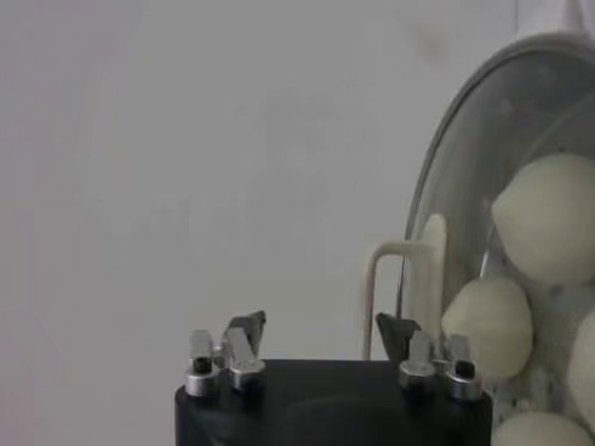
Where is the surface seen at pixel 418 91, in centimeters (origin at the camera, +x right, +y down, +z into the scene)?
(18.5, -19.9, 60.1)

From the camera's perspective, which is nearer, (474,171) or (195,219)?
(474,171)

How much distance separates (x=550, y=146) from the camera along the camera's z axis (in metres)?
0.262

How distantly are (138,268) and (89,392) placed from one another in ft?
0.592

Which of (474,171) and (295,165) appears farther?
(295,165)

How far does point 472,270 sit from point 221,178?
0.375 meters

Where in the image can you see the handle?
(435,268)

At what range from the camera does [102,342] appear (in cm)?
55.7

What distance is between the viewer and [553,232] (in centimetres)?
22.5

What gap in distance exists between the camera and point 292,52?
60.1cm

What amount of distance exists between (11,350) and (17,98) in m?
0.359

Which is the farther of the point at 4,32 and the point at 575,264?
the point at 4,32

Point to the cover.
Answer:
(457, 158)

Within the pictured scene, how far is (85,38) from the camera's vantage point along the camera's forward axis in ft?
1.946

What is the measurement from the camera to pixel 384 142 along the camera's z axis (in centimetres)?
59.2

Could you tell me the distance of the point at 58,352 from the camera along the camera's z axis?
557mm

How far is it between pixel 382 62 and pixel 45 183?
0.526 meters

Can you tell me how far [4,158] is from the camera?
578mm

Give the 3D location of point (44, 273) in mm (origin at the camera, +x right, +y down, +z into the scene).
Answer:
(-357, 71, 566)
